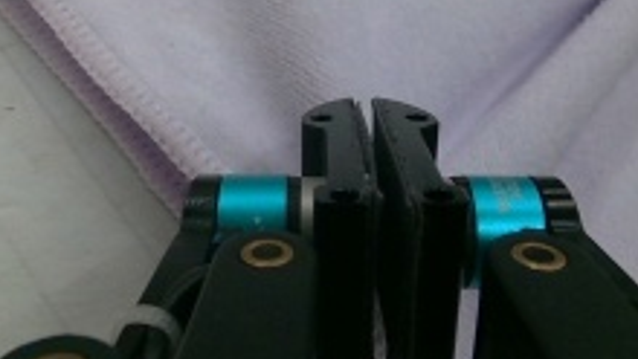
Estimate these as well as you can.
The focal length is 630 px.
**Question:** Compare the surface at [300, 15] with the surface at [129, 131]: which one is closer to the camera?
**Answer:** The surface at [129, 131] is closest.

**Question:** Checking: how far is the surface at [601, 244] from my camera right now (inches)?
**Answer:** Roughly 6.0 in from the viewpoint.

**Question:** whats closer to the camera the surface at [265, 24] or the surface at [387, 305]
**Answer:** The nearer one is the surface at [387, 305].

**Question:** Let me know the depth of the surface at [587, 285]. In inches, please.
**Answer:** The surface at [587, 285] sits about 2.7 in away.

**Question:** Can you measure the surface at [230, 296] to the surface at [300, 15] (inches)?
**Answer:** I get 4.3 in.

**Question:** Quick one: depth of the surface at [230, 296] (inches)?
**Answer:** 2.5 in or so.

